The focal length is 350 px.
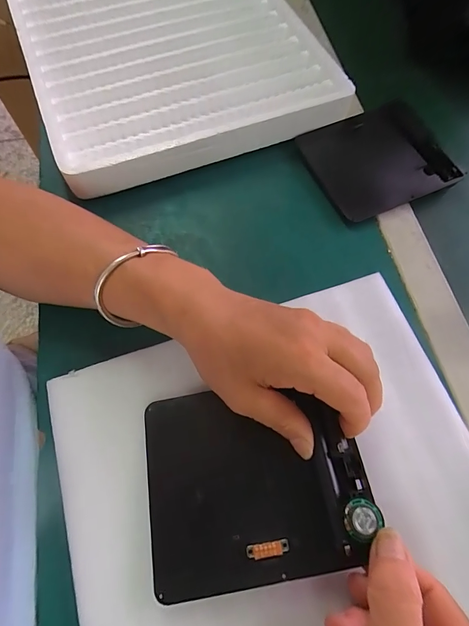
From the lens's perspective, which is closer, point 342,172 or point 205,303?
point 205,303

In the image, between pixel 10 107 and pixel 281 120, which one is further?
pixel 10 107

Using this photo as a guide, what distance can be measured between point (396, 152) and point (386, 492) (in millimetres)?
304

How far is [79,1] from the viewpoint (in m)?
0.372

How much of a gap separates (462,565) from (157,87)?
1.471 ft

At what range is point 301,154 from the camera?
343 mm

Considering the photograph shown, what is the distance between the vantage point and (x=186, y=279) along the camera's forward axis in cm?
22.5

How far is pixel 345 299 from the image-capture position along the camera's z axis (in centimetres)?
27.9

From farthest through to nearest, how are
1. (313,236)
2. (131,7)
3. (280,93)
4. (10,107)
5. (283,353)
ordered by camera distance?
(10,107) → (131,7) → (280,93) → (313,236) → (283,353)

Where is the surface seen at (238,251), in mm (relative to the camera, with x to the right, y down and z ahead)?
(3, -54, 300)

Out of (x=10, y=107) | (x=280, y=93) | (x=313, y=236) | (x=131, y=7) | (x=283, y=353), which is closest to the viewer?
(x=283, y=353)

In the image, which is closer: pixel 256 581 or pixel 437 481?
pixel 256 581

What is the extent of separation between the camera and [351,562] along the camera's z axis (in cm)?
19.7

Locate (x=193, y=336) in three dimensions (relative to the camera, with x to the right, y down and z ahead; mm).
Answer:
(-25, 14, 212)

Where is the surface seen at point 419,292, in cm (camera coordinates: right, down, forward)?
(16.0, -1.8, 29.8)

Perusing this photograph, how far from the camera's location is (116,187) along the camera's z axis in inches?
12.32

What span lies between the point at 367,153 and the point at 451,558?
331 millimetres

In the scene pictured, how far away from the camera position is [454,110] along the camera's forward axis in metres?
0.485

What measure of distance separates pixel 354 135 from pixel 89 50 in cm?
29.1

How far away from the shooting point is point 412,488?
22.8 centimetres

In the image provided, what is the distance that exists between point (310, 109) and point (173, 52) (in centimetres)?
16.4

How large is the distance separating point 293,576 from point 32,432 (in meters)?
0.193

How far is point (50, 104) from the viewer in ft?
1.043
